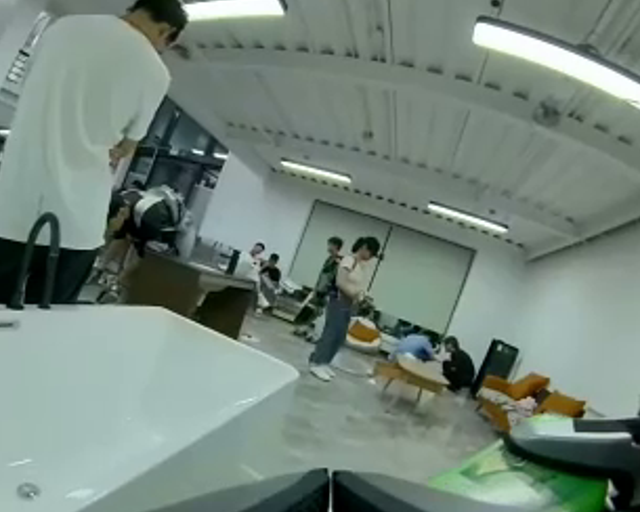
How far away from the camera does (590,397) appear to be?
2.405 m

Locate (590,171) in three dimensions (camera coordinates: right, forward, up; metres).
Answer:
(2.739, 2.695, 0.989)

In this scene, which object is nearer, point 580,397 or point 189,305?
point 189,305

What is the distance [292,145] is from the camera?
4.904m

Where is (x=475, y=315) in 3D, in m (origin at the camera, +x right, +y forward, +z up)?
(2.572, 4.855, -0.927)

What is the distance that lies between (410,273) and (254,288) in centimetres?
326.9

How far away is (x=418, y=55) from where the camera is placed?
2.425 meters

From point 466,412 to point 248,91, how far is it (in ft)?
16.426

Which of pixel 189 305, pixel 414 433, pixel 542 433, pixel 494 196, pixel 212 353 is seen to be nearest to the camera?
pixel 542 433

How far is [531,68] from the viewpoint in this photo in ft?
6.519

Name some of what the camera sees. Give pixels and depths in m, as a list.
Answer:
- green bag [525, 479]: 0.141 m

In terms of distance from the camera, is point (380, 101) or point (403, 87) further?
point (380, 101)

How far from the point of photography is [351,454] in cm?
167.9

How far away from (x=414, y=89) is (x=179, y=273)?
2.345m

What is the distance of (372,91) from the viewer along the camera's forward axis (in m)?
3.176

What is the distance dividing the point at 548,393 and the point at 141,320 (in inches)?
164.09

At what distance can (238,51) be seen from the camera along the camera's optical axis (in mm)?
3066

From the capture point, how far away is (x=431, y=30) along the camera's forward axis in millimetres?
2117
